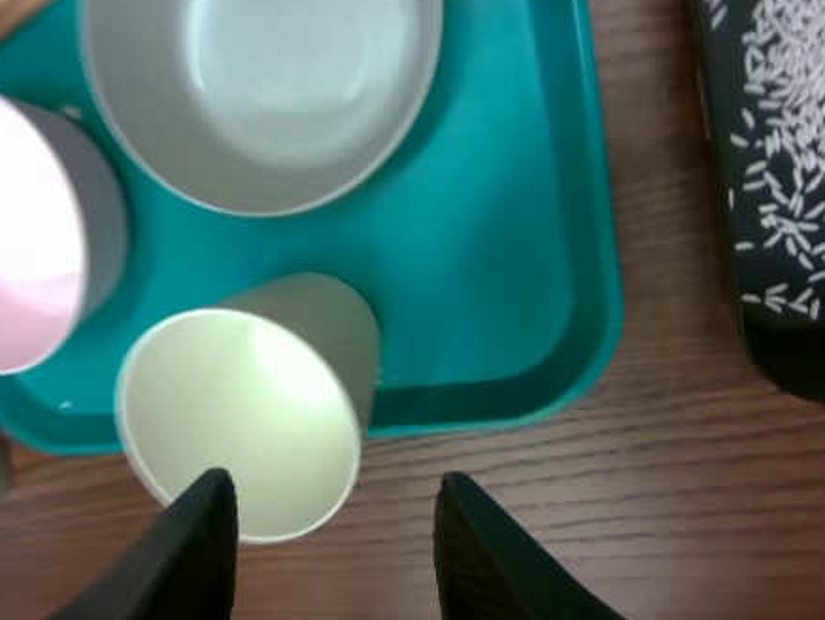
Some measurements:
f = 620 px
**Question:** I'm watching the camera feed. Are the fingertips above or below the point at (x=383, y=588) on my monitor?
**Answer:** above

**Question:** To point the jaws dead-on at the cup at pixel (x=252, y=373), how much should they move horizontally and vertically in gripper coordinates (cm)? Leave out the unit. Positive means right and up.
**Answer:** (-3.1, -5.5)

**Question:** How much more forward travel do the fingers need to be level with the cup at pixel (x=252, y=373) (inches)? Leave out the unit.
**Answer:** 4.8

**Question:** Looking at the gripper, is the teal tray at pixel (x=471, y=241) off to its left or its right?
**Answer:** right

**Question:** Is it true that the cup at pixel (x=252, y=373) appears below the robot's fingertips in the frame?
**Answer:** no

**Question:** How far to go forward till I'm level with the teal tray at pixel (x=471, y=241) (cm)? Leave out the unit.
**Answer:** 14.6

